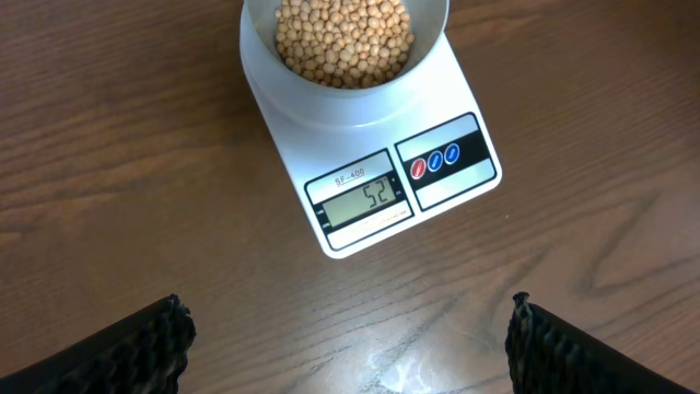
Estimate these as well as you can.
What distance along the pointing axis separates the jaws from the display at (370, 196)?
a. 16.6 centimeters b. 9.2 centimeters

a.

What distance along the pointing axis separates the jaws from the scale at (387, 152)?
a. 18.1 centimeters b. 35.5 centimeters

a.

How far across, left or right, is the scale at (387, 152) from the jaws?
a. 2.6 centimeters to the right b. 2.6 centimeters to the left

a.

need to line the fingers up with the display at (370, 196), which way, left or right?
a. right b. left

a.

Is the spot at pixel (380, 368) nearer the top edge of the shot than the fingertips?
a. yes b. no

b.

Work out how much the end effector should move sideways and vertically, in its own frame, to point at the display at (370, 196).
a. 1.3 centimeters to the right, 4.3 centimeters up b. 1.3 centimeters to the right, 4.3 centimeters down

b.

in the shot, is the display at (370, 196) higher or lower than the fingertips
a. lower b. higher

b.

